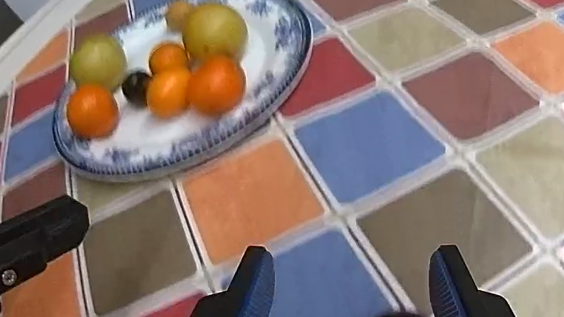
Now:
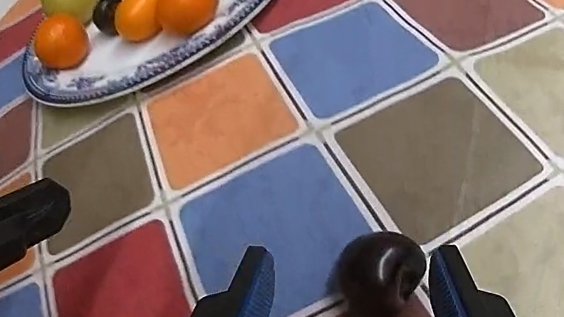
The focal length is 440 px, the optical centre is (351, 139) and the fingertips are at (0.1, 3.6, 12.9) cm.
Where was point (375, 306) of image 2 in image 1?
out of view
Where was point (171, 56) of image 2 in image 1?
[203, 138]
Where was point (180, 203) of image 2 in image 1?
[221, 277]
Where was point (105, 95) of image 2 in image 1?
[141, 172]
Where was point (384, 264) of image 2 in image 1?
out of view
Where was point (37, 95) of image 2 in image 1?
[70, 161]
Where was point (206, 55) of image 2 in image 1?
[237, 140]
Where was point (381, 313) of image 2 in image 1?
out of view
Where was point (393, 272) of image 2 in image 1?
out of view
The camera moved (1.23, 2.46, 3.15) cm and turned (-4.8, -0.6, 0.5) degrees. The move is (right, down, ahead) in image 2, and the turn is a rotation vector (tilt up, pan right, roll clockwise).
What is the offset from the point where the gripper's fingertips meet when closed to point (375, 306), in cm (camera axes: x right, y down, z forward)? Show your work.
Match in image 1: out of view, so can't triangulate
Depth ≈ 13.3 cm
Right of the camera ≈ 0.8 cm
Down from the camera ≈ 5.3 cm
From the fingertips = (right, down, depth) - fingertips = (0.8, 5.3, 13.3) - (0.1, 3.6, 12.9) = (0.7, 1.7, 0.4) cm
Would the fingertips close on that exact spot? maybe
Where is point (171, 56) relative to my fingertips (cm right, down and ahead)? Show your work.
Match in image 1: (203, 138)
Lens distortion: too large to triangulate
Depth ≈ 22.5 cm
Right of the camera ≈ -9.9 cm
Down from the camera ≈ -4.6 cm
From the fingertips = (right, down, depth) - fingertips = (-9.9, -4.6, 22.5) - (0.1, 3.6, 12.9) = (-10.0, -8.2, 9.6) cm
Would the fingertips close on that exact spot? no
